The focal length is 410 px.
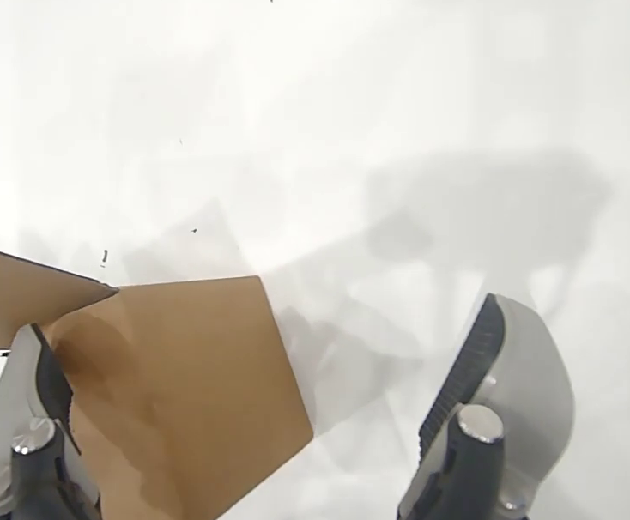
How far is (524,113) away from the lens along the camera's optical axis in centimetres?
15.2

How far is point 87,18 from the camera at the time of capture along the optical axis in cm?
24.9

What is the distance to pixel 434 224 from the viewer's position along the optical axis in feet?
0.533

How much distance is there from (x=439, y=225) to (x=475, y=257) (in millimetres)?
17

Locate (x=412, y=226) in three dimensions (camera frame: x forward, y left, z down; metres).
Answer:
(0.165, -0.037, -0.013)

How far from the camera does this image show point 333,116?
0.589 ft

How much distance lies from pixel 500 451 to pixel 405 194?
0.108 metres

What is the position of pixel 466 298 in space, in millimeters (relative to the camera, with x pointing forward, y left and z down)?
(157, -54, 13)

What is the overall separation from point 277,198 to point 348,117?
43 millimetres

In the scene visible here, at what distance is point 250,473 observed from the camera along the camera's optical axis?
0.447 ft

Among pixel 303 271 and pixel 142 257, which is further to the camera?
pixel 142 257

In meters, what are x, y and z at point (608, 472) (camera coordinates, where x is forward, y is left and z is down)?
(0.139, -0.093, 0.067)

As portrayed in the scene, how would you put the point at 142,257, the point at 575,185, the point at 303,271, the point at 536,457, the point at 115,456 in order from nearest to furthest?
the point at 536,457 → the point at 115,456 → the point at 575,185 → the point at 303,271 → the point at 142,257

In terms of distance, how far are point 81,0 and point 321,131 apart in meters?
0.201

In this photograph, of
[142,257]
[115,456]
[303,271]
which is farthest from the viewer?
[142,257]

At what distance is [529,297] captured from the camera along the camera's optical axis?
0.150 m

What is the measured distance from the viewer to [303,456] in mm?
182

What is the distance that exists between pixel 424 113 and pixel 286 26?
0.247 ft

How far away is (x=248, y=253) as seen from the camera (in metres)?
0.195

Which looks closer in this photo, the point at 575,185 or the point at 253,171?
the point at 575,185

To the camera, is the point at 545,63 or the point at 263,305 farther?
the point at 263,305

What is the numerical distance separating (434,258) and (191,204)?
119mm

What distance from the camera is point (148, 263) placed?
8.78 inches
